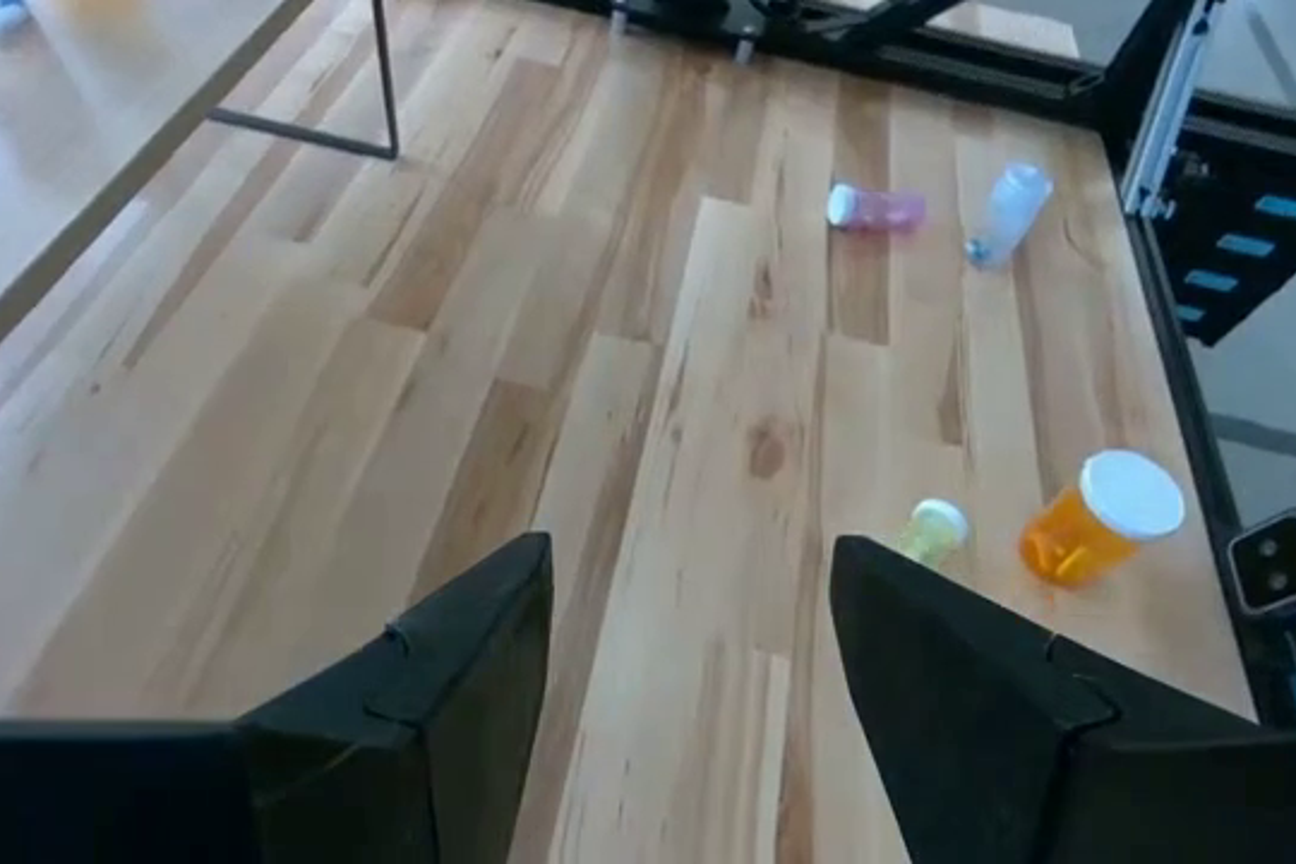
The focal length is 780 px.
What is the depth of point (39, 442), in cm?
36.3
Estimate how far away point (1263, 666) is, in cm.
37.7
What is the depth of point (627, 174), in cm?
53.2
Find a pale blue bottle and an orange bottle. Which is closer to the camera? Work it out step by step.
Pale blue bottle: at (1023, 190), depth ≈ 48.3 cm
Orange bottle: at (1119, 507), depth ≈ 34.4 cm
Depths: 34.4 < 48.3
Answer: orange bottle
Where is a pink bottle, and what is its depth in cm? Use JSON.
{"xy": [862, 207], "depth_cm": 51.9}
